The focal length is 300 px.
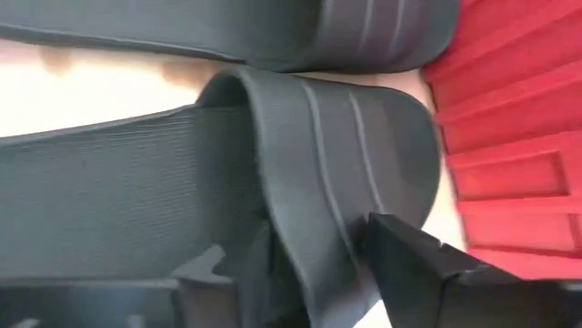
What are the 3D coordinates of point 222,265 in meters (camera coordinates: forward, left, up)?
(0.063, 0.015, -0.021)

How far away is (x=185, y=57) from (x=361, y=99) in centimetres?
8.1

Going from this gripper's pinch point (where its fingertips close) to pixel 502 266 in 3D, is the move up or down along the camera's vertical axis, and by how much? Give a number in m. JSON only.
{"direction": "down", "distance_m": 0.045}

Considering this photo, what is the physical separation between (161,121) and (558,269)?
0.688 ft

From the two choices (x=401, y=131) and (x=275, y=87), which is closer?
(x=275, y=87)

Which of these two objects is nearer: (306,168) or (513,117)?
(306,168)

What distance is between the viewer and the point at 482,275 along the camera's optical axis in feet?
0.19

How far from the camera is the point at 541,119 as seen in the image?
15.3 centimetres

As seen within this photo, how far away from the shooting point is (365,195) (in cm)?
11.0

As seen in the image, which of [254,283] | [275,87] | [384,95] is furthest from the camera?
[384,95]

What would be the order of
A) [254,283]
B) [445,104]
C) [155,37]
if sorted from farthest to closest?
[445,104]
[155,37]
[254,283]

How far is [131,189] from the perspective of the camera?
0.10m

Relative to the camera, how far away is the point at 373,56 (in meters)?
0.13

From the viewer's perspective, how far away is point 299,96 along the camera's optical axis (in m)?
0.10

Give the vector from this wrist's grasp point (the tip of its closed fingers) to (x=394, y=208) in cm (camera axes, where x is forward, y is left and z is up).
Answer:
(1.5, -3.2, 0.1)

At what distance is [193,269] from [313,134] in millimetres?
56

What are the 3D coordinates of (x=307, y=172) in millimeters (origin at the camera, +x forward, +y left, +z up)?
(95, -5, -2)

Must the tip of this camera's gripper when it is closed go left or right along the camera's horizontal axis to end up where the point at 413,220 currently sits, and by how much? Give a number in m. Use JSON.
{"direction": "right", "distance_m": 0.047}

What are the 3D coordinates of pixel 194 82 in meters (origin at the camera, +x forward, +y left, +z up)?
(0.136, 0.045, 0.038)

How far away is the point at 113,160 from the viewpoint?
0.10 meters

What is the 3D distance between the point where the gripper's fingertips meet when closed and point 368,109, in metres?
0.05

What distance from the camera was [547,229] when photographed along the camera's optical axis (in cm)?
15.9

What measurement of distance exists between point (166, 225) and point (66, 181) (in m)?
0.03

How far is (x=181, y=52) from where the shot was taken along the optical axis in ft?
0.40

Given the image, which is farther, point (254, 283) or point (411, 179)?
point (411, 179)

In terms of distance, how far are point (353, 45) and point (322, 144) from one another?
0.154 ft

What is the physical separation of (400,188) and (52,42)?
147mm
